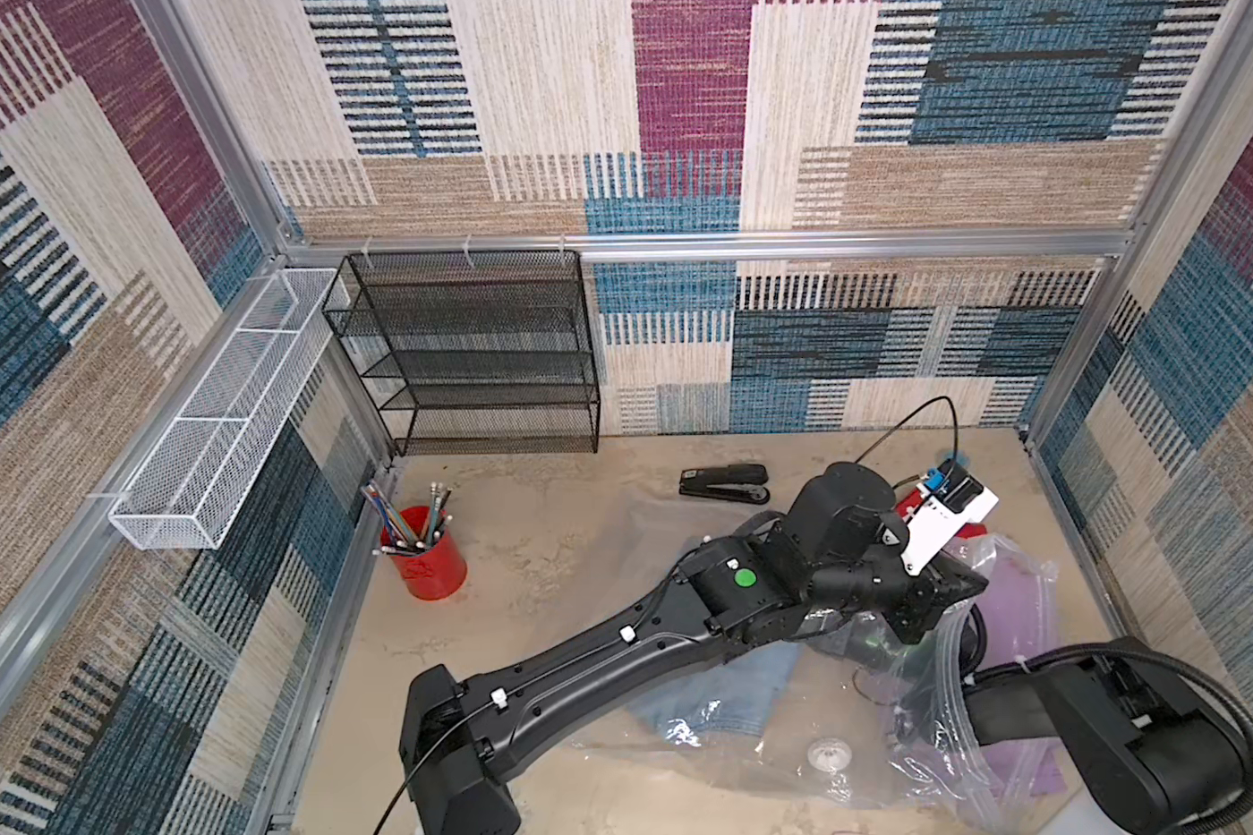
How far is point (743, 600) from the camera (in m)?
0.490
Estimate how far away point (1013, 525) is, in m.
1.114
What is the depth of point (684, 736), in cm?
80.3
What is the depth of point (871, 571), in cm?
55.3
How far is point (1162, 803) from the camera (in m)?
0.456
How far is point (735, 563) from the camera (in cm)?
50.8
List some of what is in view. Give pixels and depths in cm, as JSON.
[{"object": "blue folded garment", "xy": [736, 696], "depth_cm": 81.0}, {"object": "lilac folded garment", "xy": [1023, 613], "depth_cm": 77.3}, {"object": "clear plastic vacuum bag", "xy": [852, 705], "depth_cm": 79.7}, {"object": "red pen cup", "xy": [436, 571], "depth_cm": 98.3}, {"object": "black stapler", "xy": [703, 482], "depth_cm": 112.7}, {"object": "pens in cup", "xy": [404, 544], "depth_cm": 89.2}]
